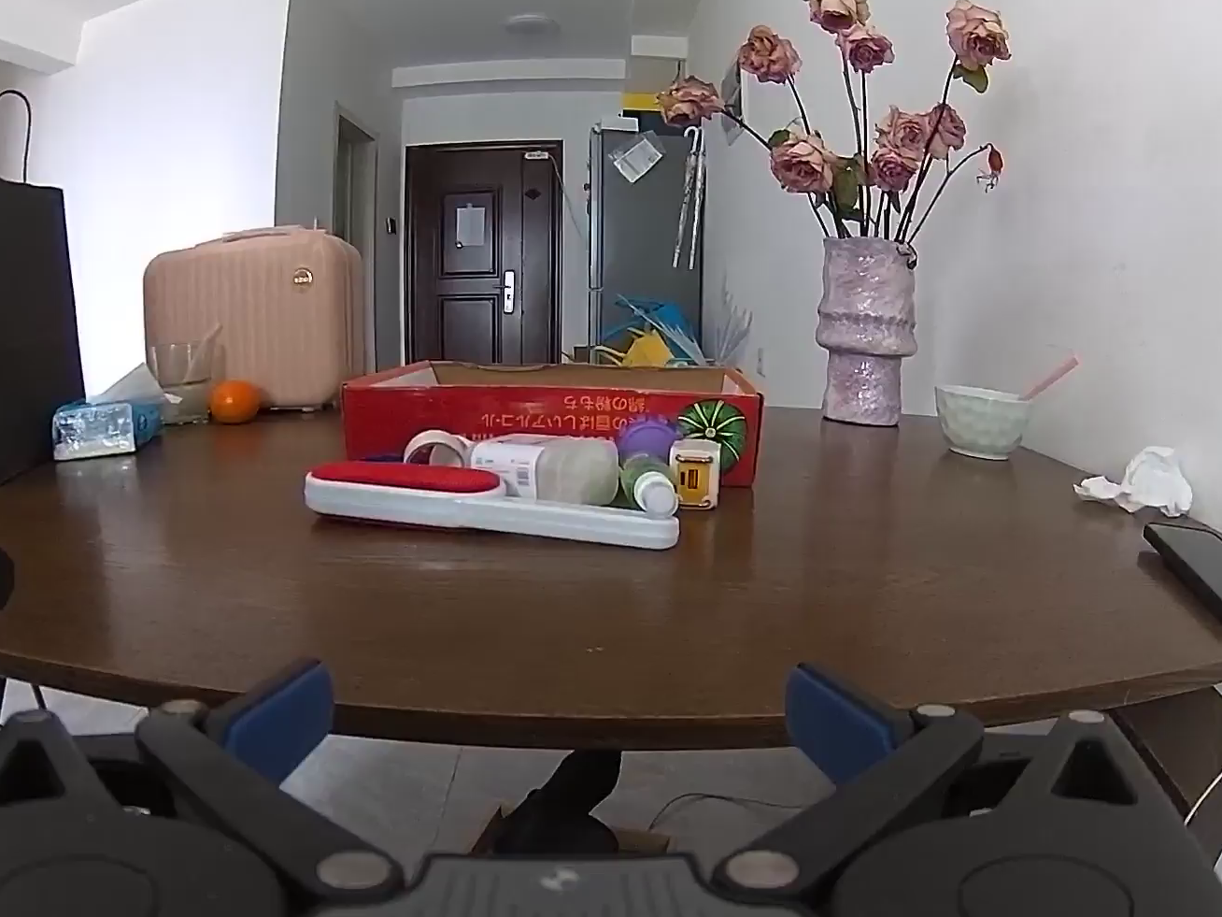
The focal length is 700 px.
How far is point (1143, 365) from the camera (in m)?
0.513
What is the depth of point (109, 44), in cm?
247.5
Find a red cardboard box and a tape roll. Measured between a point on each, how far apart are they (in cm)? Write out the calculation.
Red cardboard box: pixel (557, 398), depth ≈ 51.8 cm
Tape roll: pixel (447, 449), depth ≈ 46.6 cm
Difference across the image ≈ 8.4 cm
Depth difference = 51.8 - 46.6 = 5.2 cm
Total distance = √(difference across the image² + depth difference²) = √(8.4² + 5.2²) = 9.9 cm
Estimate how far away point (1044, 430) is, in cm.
70.8
